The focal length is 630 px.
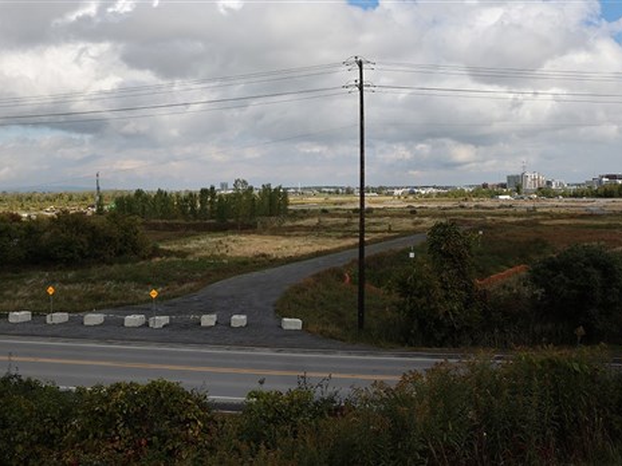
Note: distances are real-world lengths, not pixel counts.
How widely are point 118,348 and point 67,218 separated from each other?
120 feet

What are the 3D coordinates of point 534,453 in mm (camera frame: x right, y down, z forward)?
(2789, 2756, 7841)

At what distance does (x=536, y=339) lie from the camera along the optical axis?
974 inches

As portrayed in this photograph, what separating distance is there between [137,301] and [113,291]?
19.0 feet

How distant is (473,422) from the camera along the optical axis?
8167 millimetres

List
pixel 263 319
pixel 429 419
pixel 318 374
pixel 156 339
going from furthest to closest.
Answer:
pixel 263 319 → pixel 156 339 → pixel 318 374 → pixel 429 419

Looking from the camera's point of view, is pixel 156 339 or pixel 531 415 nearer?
pixel 531 415

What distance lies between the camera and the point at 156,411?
986cm

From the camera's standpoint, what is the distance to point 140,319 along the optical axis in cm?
2707

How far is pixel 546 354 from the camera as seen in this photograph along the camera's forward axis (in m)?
9.74

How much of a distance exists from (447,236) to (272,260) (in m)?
28.6

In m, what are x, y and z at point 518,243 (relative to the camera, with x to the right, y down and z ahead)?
(20.96, 1.02, 63.55)

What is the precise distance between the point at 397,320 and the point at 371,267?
23.4 meters

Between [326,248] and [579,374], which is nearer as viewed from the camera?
[579,374]

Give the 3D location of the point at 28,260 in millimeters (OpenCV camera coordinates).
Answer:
(-24213, 2366, 55013)

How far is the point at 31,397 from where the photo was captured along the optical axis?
37.3ft

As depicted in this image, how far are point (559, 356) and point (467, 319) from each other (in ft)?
50.9

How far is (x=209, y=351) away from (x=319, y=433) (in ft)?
46.6

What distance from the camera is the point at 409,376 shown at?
31.4 ft

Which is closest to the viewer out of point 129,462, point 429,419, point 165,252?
point 429,419

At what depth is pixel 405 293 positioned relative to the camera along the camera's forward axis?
1005 inches

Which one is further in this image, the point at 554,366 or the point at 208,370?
the point at 208,370

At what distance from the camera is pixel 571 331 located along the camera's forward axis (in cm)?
2457
